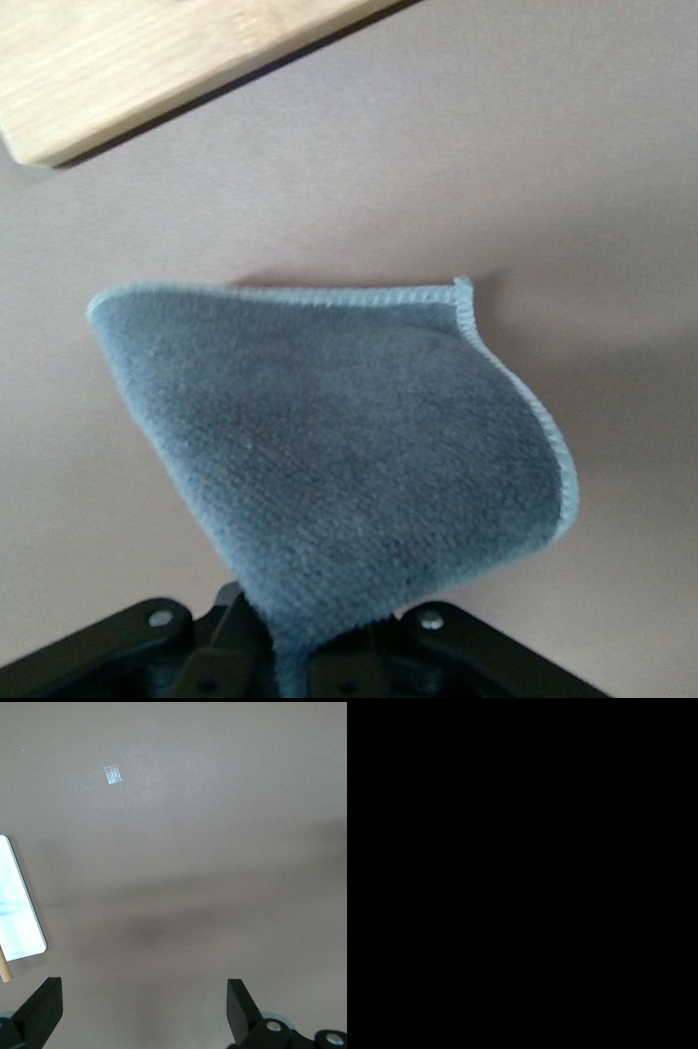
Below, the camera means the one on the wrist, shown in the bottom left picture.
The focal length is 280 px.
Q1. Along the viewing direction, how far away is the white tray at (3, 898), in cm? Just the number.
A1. 52.7

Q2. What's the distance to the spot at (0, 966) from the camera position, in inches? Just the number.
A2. 17.5

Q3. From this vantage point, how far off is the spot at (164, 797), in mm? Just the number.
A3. 515

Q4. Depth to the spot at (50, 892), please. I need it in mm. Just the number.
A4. 536

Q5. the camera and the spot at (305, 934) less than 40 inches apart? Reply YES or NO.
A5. YES

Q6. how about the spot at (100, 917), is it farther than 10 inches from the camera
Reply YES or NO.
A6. YES

